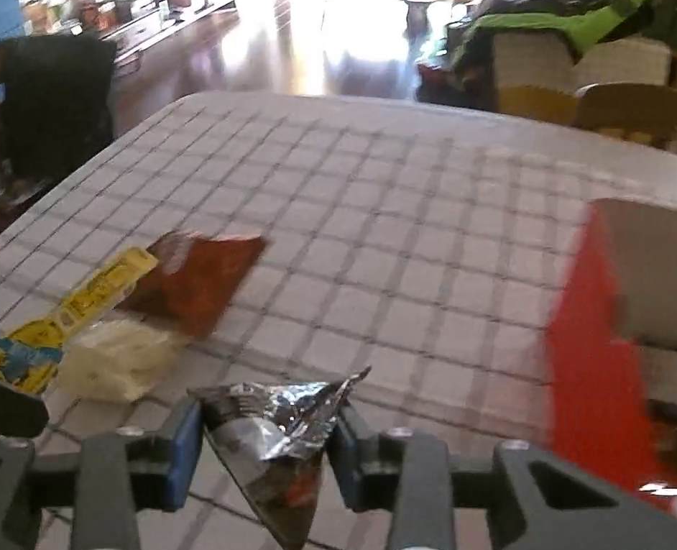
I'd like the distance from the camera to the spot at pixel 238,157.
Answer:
around 54.9 cm
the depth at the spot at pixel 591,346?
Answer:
around 25.2 cm
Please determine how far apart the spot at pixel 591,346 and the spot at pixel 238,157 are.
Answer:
around 41.1 cm
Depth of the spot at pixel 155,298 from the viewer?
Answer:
around 32.9 cm
